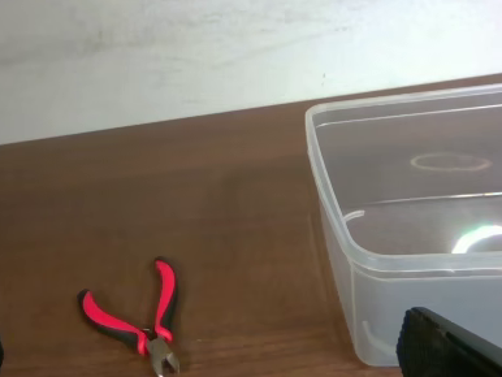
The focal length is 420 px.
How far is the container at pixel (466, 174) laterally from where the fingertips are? right: 9 in
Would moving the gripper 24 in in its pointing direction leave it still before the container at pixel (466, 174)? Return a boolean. false
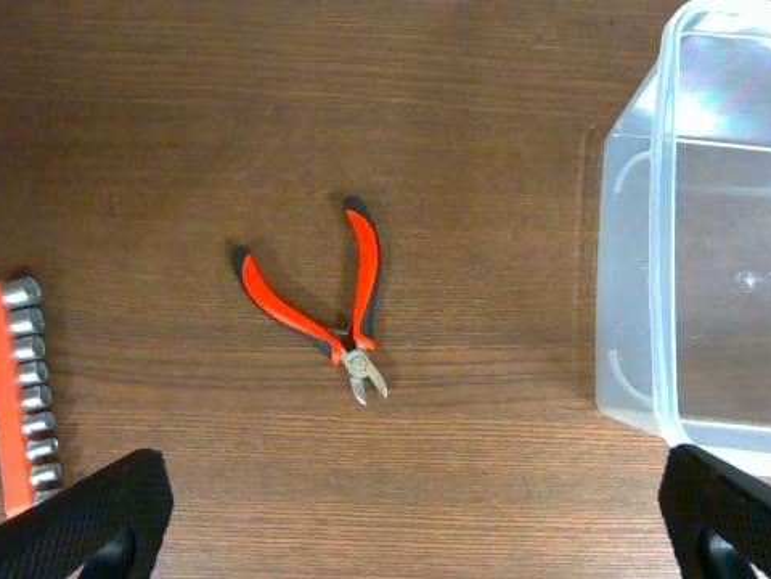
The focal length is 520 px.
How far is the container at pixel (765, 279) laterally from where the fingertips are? right: 8 in
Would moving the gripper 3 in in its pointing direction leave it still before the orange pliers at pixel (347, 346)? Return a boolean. true
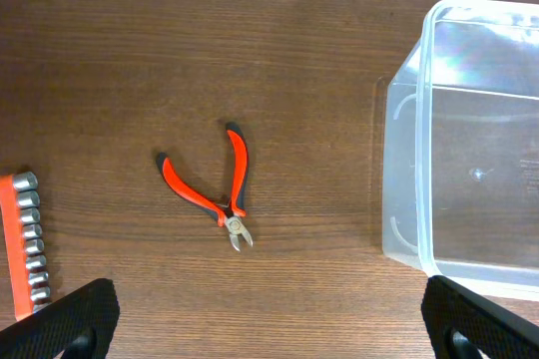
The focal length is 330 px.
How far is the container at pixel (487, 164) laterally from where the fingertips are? right: 8 in
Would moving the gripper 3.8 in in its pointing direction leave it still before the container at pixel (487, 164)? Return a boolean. true
